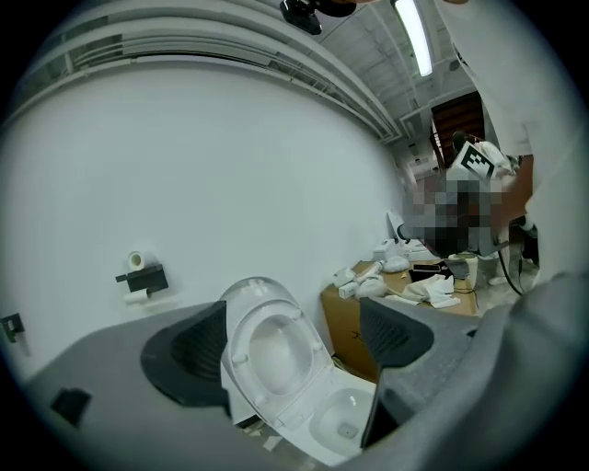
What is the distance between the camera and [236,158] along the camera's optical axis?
0.682m

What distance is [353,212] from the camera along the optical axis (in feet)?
4.105

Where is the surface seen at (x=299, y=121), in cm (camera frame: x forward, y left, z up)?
(104.0, -3.0, 99.9)

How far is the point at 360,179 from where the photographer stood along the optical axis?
4.810 ft

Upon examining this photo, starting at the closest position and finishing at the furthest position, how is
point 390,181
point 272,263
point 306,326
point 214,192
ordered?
1. point 306,326
2. point 214,192
3. point 272,263
4. point 390,181

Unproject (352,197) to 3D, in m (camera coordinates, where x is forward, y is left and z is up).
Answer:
(1.277, -0.543, 0.356)

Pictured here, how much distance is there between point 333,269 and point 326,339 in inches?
20.42

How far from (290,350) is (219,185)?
81.9 cm

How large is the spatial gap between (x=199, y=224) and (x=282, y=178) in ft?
1.809

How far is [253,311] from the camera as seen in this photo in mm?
390

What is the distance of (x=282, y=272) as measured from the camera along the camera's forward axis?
0.740m

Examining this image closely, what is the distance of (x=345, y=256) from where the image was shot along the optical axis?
107.6 cm

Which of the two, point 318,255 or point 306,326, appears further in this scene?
point 318,255

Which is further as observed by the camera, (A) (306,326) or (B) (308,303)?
(B) (308,303)

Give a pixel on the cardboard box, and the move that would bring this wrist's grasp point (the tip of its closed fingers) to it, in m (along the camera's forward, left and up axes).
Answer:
(340,322), offset (0.636, -0.266, -0.492)

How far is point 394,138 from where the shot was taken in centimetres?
240.7

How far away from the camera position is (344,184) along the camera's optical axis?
49.05 inches

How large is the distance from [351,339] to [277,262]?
2.169 feet
